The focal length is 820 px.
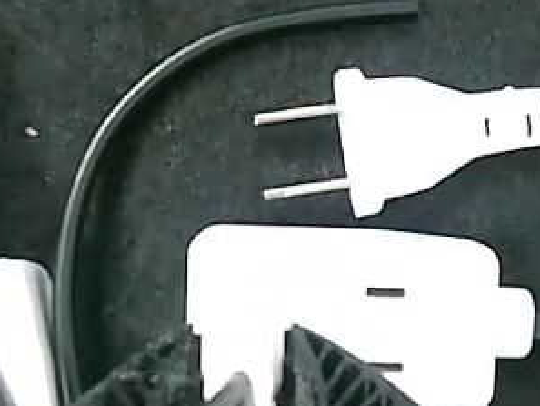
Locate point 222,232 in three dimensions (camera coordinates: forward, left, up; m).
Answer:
(0.134, 0.008, -0.005)

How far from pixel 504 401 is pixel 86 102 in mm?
89

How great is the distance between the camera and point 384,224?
14.3 centimetres

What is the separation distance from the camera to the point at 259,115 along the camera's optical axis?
0.142 metres

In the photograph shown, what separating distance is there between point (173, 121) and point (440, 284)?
5.3cm

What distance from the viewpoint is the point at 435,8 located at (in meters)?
0.144

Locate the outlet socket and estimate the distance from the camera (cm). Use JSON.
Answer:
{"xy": [362, 317], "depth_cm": 13.2}

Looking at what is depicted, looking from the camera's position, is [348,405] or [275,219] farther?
[275,219]

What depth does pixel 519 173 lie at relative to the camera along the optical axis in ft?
0.472

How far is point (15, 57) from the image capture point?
14.3cm

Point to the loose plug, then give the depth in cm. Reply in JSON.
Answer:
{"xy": [437, 135], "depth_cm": 13.4}

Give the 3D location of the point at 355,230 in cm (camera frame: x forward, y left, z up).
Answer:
(13.7, -1.4, -0.5)

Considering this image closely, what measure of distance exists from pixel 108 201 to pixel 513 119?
2.74 inches

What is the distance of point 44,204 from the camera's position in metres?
0.143

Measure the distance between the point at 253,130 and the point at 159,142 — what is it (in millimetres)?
16

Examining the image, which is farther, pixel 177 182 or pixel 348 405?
pixel 177 182

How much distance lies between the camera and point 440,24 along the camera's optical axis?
0.144 m

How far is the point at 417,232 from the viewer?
14.3cm

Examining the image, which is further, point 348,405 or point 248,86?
point 248,86
